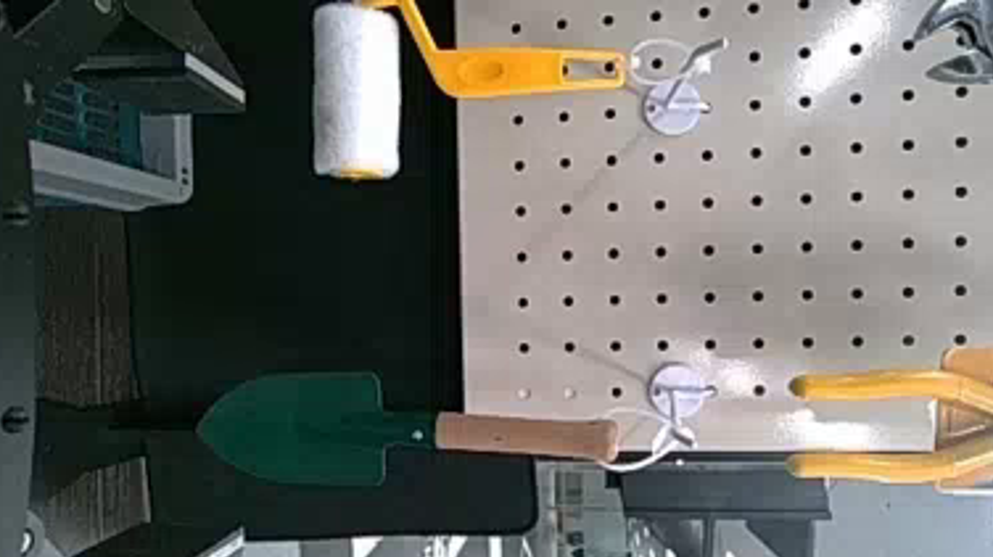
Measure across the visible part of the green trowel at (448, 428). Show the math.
True size ≈ 21.1 cm
Opposite edges: (199, 428), (616, 428)
Apparent size = 616 - 199 = 417 px
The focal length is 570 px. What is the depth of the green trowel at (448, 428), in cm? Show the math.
Distance from the camera = focal length * true size / apparent size = 570 * 21.1 / 417 = 28.8 cm
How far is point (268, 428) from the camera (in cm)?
29.1
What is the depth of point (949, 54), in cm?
32.8
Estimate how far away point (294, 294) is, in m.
0.406
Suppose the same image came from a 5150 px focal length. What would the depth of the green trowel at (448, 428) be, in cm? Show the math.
Distance from the camera = focal length * true size / apparent size = 5150 * 21.1 / 417 = 260.6 cm
